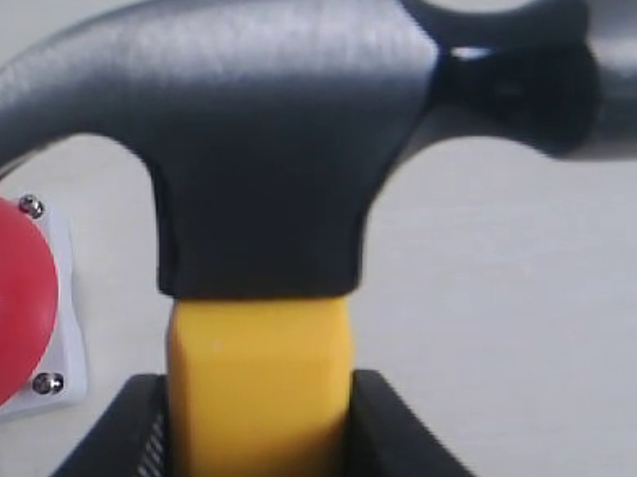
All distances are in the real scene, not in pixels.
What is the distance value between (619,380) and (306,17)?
0.843ft

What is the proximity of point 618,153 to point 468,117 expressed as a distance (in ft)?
0.060

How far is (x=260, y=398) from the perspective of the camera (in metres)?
0.099

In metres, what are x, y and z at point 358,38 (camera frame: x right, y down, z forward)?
(0.004, -0.022, 0.087)

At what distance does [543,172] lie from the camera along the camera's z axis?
327mm

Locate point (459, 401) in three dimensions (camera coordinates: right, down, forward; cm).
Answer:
(5.2, 6.1, 30.9)

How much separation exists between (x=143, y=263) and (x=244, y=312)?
24.0 centimetres

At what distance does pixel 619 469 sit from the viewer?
0.299 meters

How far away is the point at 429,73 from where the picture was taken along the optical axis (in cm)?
9.0

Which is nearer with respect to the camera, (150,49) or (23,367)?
(150,49)

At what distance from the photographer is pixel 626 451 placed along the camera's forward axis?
30.0cm

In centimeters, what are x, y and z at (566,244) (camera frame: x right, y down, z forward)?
(9.5, 0.2, 31.9)

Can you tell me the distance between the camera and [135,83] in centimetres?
8.5

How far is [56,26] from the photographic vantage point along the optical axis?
36.1 centimetres

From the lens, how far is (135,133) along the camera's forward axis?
3.44 inches

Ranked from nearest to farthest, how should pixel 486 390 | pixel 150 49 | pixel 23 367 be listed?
pixel 150 49 → pixel 23 367 → pixel 486 390

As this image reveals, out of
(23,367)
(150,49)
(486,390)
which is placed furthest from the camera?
(486,390)

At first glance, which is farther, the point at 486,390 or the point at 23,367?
the point at 486,390

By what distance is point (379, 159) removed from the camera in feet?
0.303

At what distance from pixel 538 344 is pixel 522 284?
2.3 centimetres

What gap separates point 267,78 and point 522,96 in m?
0.030

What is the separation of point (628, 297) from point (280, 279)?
0.246 metres

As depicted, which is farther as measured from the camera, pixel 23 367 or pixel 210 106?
pixel 23 367
